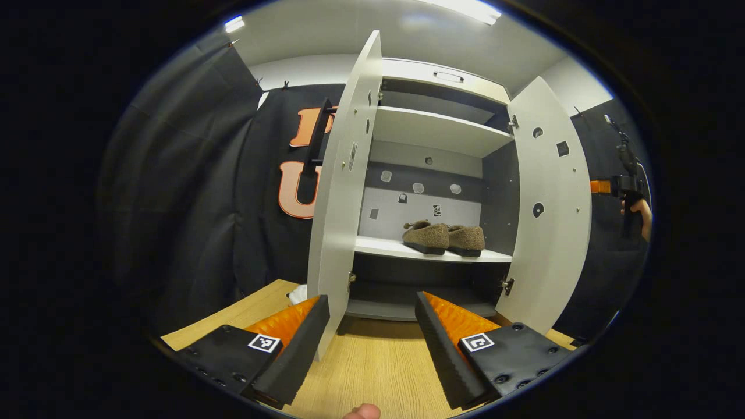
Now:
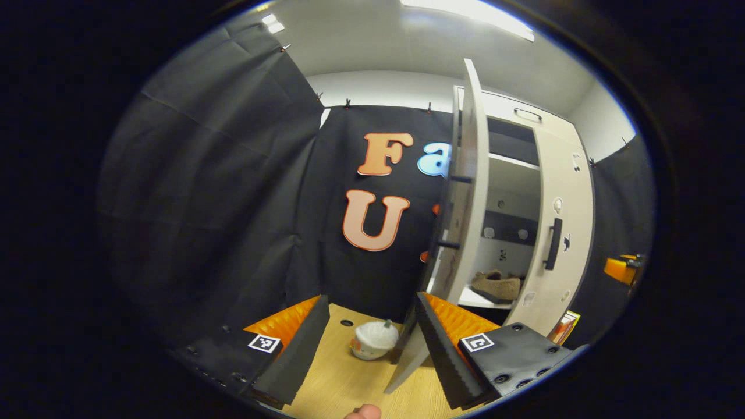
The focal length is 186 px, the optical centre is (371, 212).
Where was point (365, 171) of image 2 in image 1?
[296, 143]
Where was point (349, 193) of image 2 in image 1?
[282, 165]
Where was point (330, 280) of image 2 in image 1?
[276, 257]
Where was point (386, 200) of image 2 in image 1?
[317, 168]
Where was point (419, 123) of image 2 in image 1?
hidden
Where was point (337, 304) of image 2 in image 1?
[284, 280]
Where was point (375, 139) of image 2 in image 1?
[307, 114]
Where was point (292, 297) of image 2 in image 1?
[241, 277]
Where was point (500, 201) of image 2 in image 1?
[427, 158]
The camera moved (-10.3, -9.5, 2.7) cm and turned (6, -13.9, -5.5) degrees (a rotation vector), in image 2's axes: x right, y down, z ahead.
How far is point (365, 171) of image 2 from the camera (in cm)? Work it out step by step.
Same point in image 1: (296, 143)
Lens distortion: too large to triangulate
Depth by eye ≈ 95.9 cm
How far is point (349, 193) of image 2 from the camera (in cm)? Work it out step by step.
Same point in image 1: (282, 165)
Lens distortion: too large to triangulate
Depth by eye ≈ 94.5 cm
